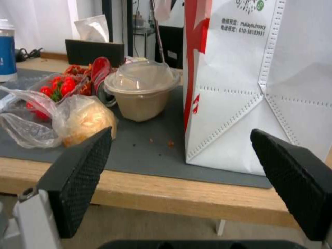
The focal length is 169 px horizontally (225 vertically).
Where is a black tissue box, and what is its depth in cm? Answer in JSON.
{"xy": [95, 52], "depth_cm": 71.6}
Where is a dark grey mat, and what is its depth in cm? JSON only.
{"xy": [149, 156], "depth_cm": 28.8}
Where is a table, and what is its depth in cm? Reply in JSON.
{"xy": [193, 200], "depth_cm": 22.7}
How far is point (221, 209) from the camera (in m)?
0.229
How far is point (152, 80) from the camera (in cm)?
40.8
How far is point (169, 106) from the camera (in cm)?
45.5
